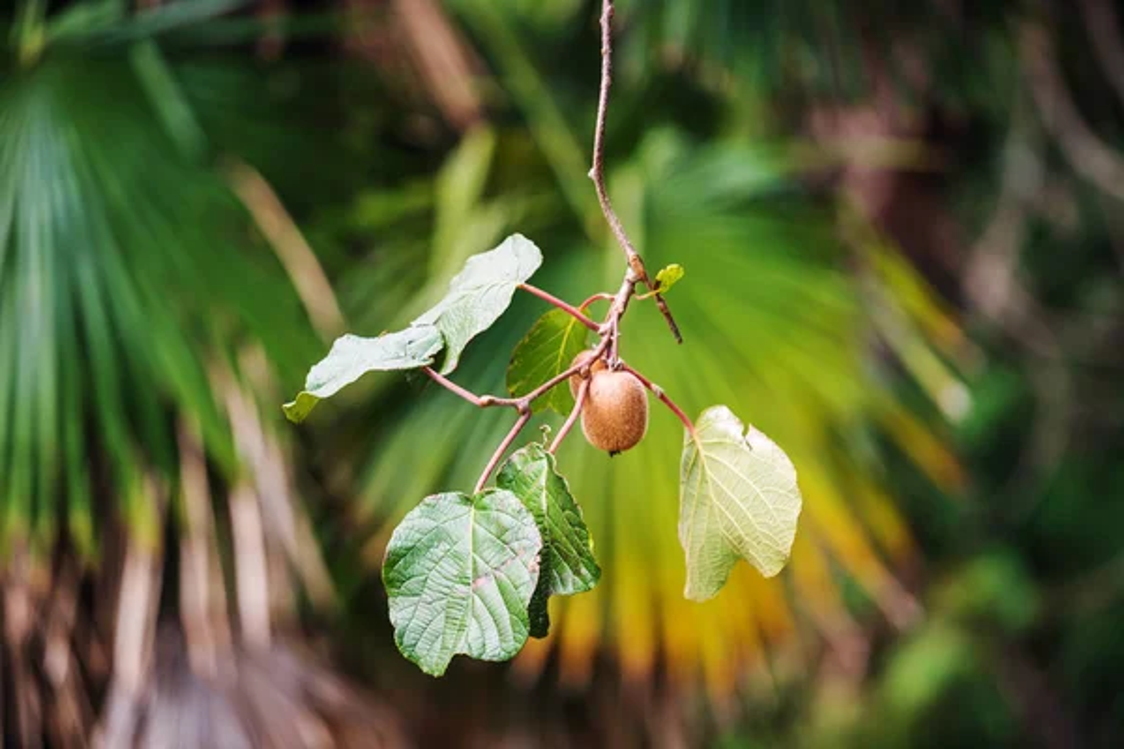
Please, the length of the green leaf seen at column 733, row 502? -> 10.4 centimeters
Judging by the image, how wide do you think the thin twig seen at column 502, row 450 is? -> 0.4 centimeters
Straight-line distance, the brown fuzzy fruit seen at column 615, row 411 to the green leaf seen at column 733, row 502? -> 9.8 centimeters
